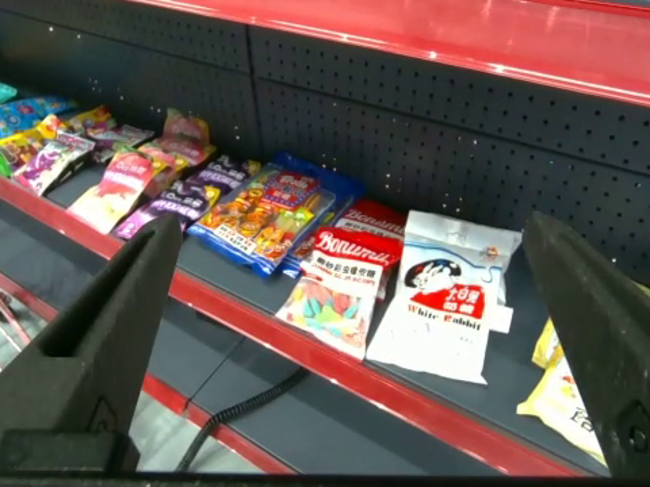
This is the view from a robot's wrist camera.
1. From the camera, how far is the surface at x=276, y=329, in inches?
22.9 inches from the camera.
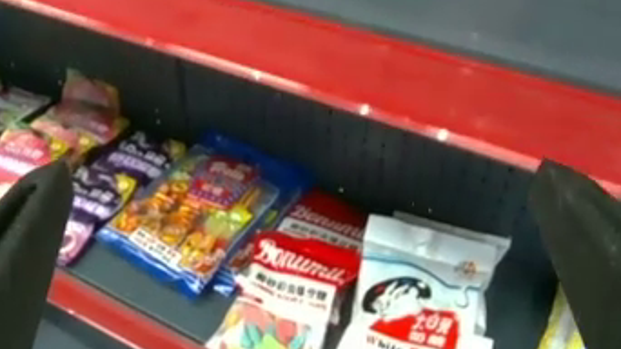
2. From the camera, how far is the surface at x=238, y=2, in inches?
13.4 inches from the camera.
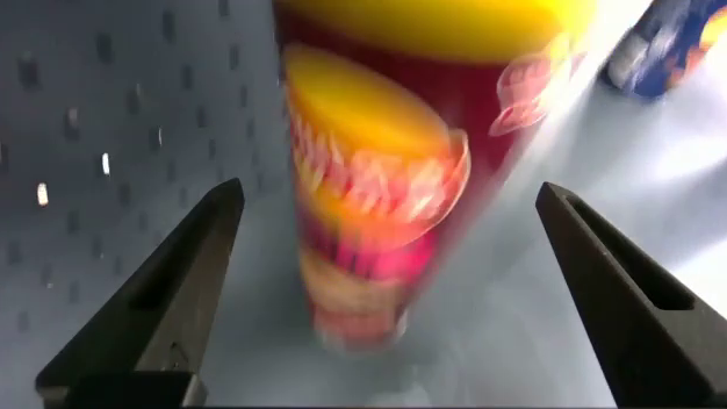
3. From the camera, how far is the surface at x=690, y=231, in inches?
10.9 inches from the camera.
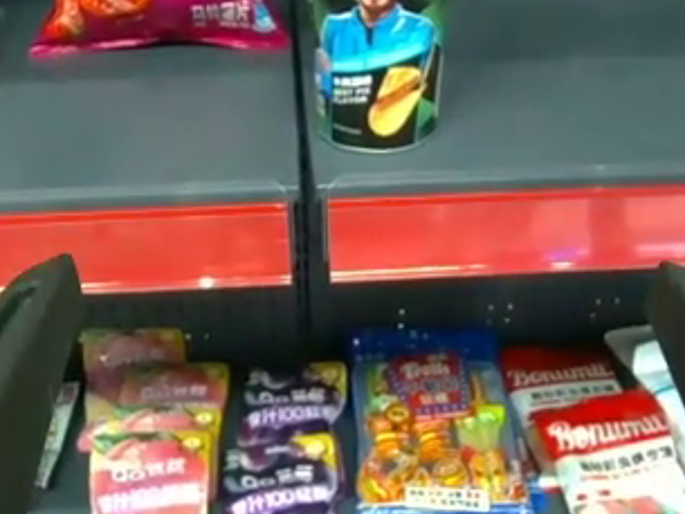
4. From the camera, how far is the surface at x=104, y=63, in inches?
18.9 inches from the camera.
